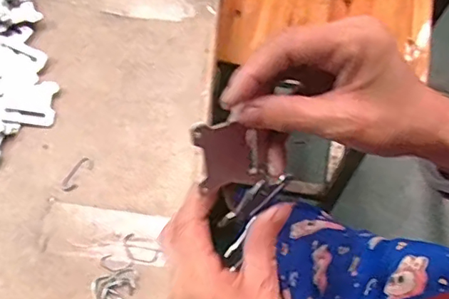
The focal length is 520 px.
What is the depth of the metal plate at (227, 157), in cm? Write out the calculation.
Edges: (192, 145), (259, 145)
True span ≈ 3.8 cm
Span in the image = 259 − 192 = 67 px
Distance = focal length × true span / span in the image = 520 × 3.8 / 67 = 29.5 cm
